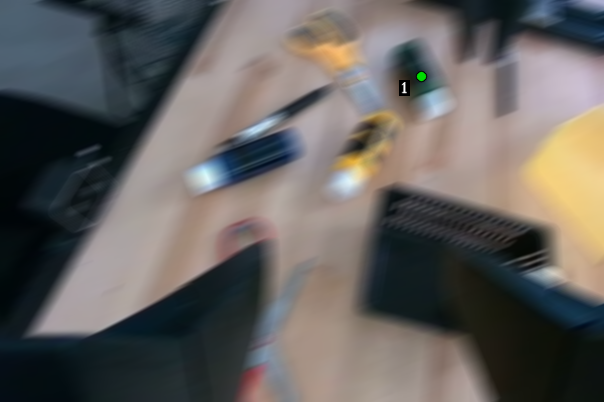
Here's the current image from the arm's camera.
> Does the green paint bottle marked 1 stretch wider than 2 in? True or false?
False.
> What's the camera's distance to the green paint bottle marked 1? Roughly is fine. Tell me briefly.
Roughly 16 in from the viewpoint.
